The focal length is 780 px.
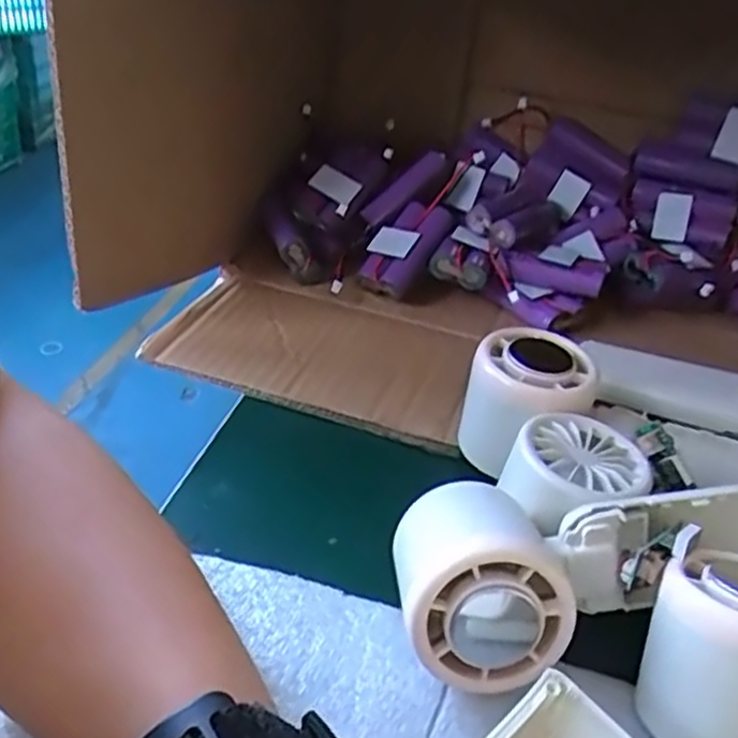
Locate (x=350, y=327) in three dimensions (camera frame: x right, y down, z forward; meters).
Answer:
(-0.011, -0.025, 0.464)

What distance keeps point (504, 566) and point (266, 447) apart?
0.542 ft

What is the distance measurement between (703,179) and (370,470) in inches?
11.82

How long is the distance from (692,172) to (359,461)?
0.298 m

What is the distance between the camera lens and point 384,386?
410mm

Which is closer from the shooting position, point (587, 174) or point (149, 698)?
point (149, 698)

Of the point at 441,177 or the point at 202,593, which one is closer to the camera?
the point at 202,593

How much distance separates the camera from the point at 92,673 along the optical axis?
20.7 cm

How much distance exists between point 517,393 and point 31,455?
189mm

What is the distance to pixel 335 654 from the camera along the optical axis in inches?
10.85

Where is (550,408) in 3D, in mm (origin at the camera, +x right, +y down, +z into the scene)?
(77, 17, 329)

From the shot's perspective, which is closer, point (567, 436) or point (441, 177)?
point (567, 436)

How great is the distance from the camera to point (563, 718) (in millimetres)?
225

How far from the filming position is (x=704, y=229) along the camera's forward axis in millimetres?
500

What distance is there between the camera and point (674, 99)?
421 millimetres

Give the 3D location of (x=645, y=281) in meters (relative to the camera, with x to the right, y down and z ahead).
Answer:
(0.176, -0.056, 0.493)

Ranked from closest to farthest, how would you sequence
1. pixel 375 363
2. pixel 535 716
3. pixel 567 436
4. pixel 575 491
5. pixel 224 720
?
pixel 224 720 < pixel 535 716 < pixel 575 491 < pixel 567 436 < pixel 375 363

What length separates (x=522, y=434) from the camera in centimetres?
31.2

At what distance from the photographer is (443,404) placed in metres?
0.401

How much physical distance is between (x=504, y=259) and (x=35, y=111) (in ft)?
7.311

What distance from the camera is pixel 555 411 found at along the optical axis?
32.7 centimetres

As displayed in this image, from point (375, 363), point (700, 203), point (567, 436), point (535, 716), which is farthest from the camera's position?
point (700, 203)

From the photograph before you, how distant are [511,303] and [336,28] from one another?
234mm
